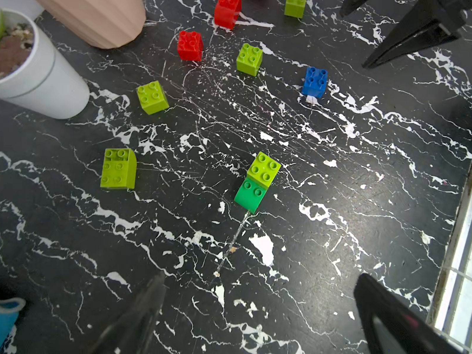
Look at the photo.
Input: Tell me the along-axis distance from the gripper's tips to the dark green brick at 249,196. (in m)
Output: Around 0.151 metres forward.
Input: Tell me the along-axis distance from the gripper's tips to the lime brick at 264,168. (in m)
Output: Around 0.155 metres forward.
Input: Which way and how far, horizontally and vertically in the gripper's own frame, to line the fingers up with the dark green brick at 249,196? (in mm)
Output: Go 15 millimetres to the left and 51 millimetres down.
